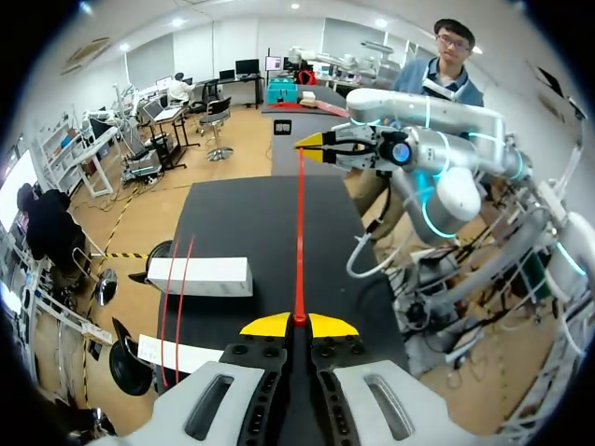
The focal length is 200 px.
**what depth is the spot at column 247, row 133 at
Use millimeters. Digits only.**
2941

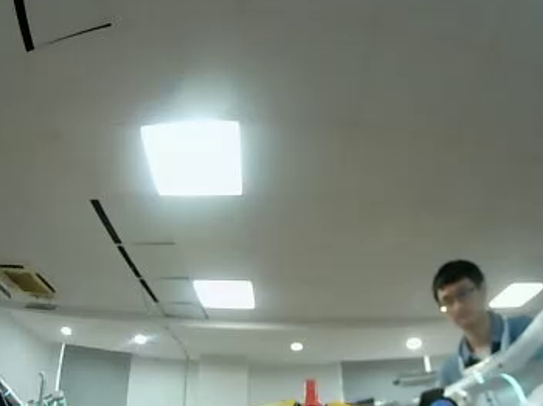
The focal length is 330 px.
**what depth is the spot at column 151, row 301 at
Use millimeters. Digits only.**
3513

